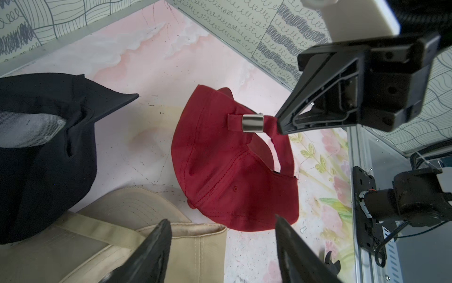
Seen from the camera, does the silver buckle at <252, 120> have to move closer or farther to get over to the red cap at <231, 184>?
farther
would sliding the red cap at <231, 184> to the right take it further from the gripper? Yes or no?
yes
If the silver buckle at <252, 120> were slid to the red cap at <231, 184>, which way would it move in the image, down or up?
down
